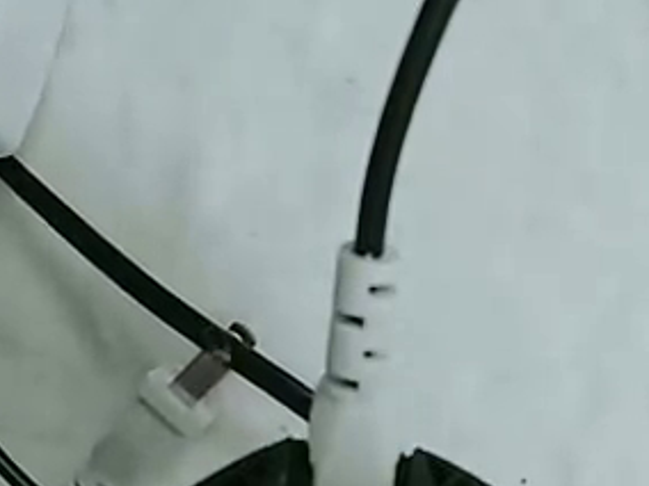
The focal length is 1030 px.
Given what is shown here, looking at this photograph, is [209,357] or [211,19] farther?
[211,19]

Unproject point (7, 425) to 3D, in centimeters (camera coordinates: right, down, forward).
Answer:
(-6.2, 3.6, 20.4)

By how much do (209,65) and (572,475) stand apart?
108 mm

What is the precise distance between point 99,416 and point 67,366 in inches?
0.47

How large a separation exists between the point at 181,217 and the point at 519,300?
69 mm

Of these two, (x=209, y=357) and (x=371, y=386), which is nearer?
(x=371, y=386)

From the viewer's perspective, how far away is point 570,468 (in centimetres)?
18.7

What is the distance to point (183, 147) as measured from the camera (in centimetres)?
21.1

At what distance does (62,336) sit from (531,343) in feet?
0.300

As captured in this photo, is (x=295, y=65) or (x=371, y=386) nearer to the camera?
(x=371, y=386)

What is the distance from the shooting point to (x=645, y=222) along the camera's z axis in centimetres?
19.5

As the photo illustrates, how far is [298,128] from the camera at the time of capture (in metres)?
0.208

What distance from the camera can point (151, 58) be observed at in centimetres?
21.5

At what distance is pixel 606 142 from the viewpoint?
0.653 ft

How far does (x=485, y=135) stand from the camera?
0.665ft

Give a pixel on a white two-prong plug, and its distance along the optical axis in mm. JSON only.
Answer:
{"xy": [348, 402], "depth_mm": 129}

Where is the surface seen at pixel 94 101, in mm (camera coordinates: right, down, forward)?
(-46, -28, 215)

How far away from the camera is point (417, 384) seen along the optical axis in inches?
7.67
